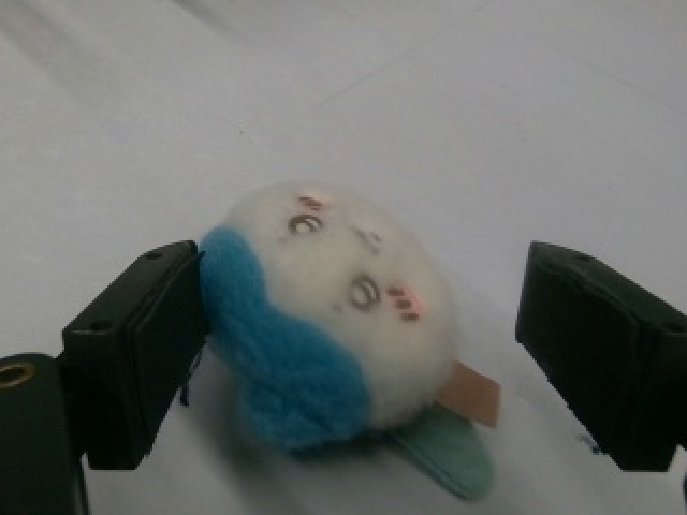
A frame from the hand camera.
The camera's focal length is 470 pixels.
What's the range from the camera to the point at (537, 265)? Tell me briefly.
I'd estimate 3.6 in.
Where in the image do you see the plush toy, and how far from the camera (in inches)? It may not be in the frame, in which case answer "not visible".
(342, 312), 3.8 in
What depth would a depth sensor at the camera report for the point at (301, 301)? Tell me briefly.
Maybe 3.8 in.
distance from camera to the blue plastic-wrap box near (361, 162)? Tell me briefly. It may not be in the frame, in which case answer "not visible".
not visible
